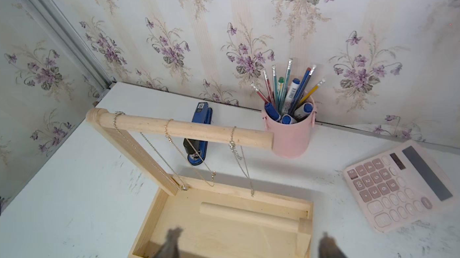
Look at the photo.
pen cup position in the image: (289, 135)
